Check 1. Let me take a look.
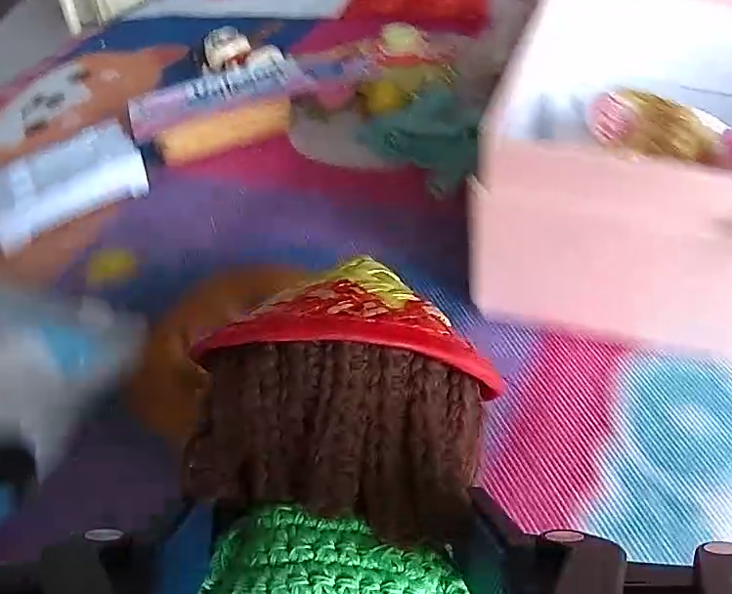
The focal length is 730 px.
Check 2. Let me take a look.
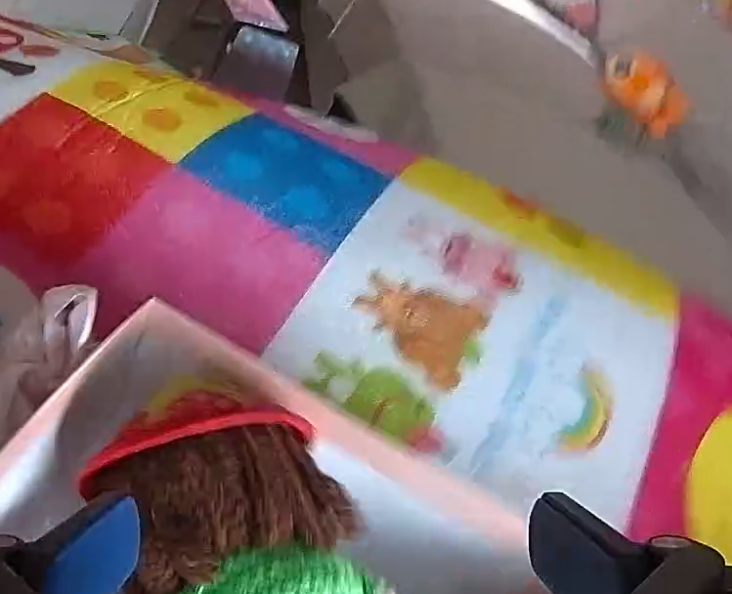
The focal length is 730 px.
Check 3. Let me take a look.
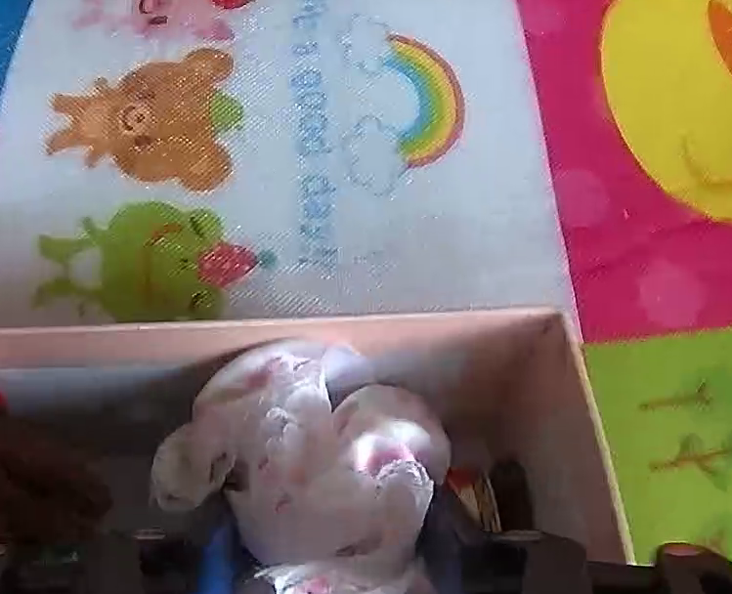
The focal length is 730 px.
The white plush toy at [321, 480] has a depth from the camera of 118 mm.
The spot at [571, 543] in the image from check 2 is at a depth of 110 mm.
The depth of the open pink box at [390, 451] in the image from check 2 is 239 mm.
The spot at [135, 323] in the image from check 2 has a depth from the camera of 224 mm.
